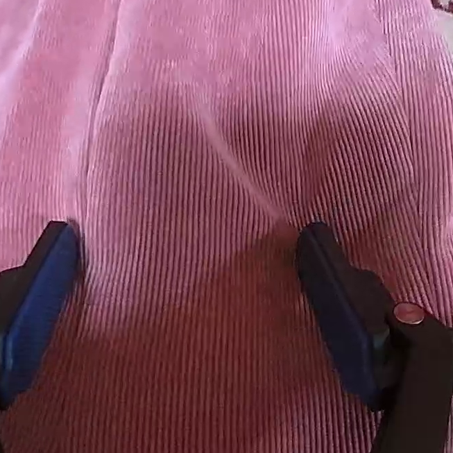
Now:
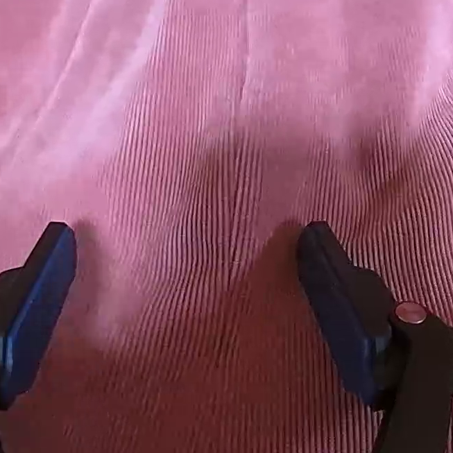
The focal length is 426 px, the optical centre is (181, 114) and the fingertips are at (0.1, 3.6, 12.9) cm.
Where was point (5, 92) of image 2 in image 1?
out of view
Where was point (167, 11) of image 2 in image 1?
[48, 5]
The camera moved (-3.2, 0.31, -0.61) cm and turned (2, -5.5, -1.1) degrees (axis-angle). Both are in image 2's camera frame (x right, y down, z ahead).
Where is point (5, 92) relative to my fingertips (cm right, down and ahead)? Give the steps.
Same point in image 1: out of view, so can't triangulate
Depth: about 17.2 cm
Right of the camera: about -7.6 cm
Down from the camera: about -1.0 cm
Offset = (right, down, depth) - fingertips = (-7.6, -1.0, 17.2) - (0.1, 3.6, 12.9) = (-7.7, -4.6, 4.3) cm
If I closed now, would that point be between the fingertips? no
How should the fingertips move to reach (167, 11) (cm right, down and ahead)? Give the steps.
Same point in image 1: (48, 5)
Lens distortion: too large to triangulate
Depth: about 15.7 cm
Right of the camera = (x - centre x) * depth / focal length = (167 - 181) * 15.7 / 426 = -0.5 cm
Down from the camera = (y - centre y) * depth / focal length = (11 - 114) * 15.7 / 426 = -3.8 cm
Offset = (right, down, depth) - fingertips = (-0.5, -3.8, 15.7) - (0.1, 3.6, 12.9) = (-0.6, -7.4, 2.8) cm
If I closed now, would that point be between the fingertips? no
